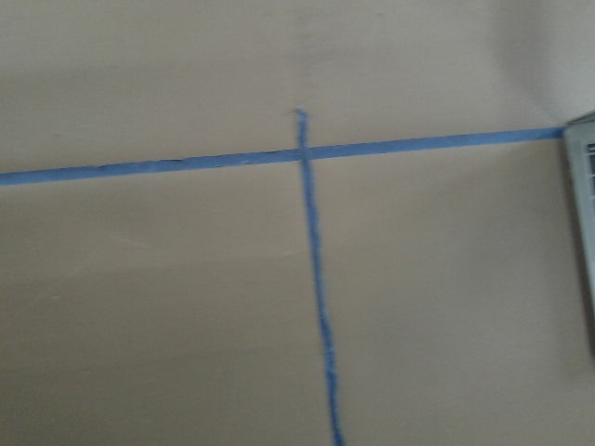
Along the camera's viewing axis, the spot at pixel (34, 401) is 34.8 centimeters out.
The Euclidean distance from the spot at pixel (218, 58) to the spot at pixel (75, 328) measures 24.8 centimeters.
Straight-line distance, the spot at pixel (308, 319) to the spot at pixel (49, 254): 21.6 centimeters.
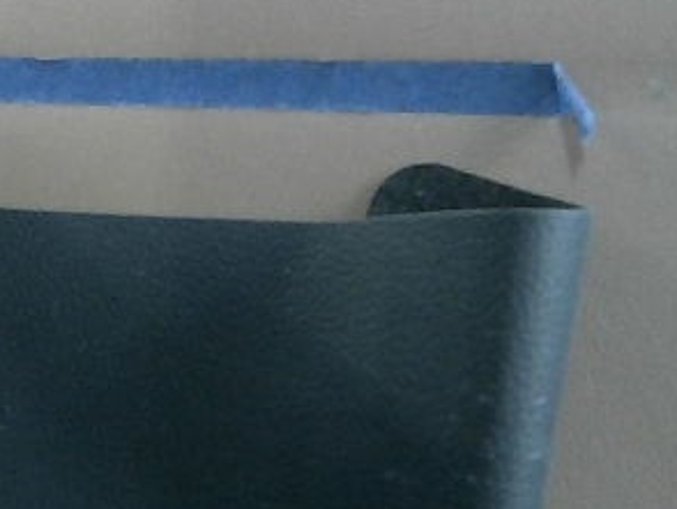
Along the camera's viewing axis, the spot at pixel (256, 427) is 19.9 centimeters out.
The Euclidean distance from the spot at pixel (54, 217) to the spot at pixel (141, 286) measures 2.4 centimeters.
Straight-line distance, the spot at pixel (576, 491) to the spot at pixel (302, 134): 8.1 centimeters.
